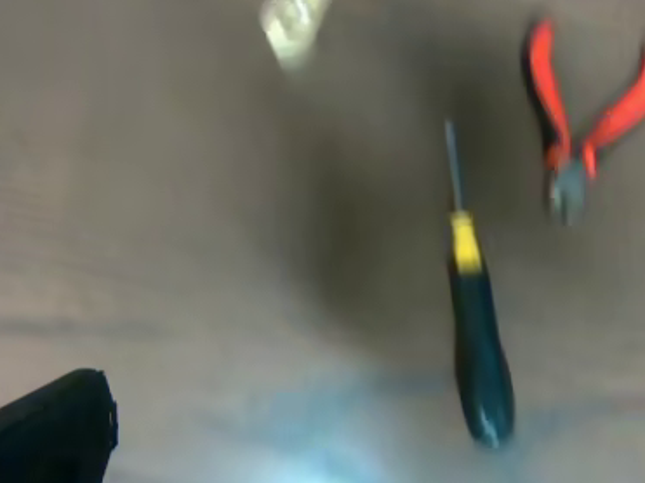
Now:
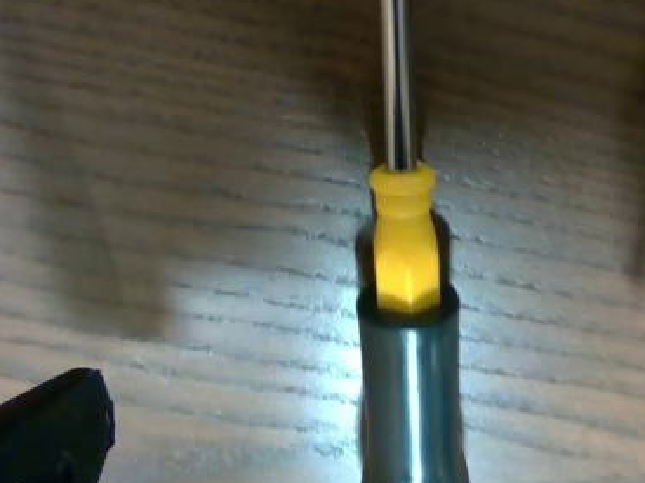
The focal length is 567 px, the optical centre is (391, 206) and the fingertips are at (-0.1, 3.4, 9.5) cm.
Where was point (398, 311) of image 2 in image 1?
[467, 273]
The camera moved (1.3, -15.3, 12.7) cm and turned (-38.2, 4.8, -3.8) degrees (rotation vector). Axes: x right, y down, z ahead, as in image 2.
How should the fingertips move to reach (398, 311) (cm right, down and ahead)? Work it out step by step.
Match in image 1: (467, 273)
Lens distortion: small
With the camera's turn undone = (467, 273) rotated by (38.2, -4.8, 3.8) degrees = (434, -135)
Disparity in y = -135 - 311 = -446 px
Pixels from centre = -135 - 206 = -341 px
Depth = (focal length × move down - pixels from centre × move ahead) / disparity = (567 × (-15.3) - (-341) × 12.7) / (-446) = (-8675.1 - (-4330.7)) / (-446) = -4344.4 / (-446) = 9.7 cm
Right of the camera = (x - centre x) × depth / focal length = (398 - 391) × 9.7 / 567 = 0.1 cm
Down from the camera = (y - centre y) × depth / focal length = (311 - 206) × 9.7 / 567 = 1.8 cm
From the fingertips = (right, down, depth) - fingertips = (0.1, 1.8, 9.7) - (-0.1, 3.4, 9.5) = (0.2, -1.6, 0.2) cm
Between the fingers? maybe
